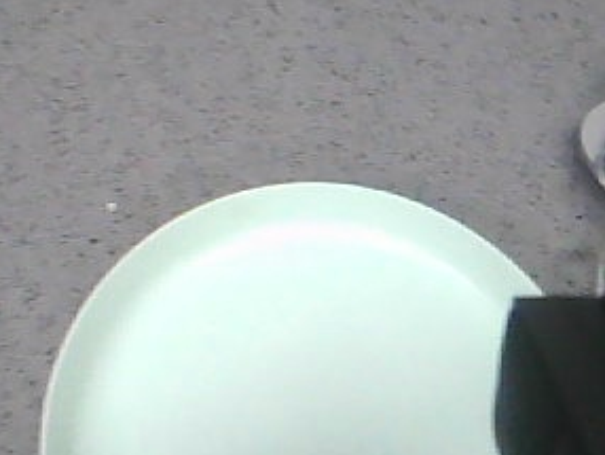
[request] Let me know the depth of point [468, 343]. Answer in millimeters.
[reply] 384
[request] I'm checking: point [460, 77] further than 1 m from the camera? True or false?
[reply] false
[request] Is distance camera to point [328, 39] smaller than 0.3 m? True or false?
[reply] false
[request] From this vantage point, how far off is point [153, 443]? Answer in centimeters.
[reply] 36.4
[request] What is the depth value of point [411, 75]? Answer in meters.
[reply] 0.449
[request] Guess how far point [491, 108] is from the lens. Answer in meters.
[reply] 0.440
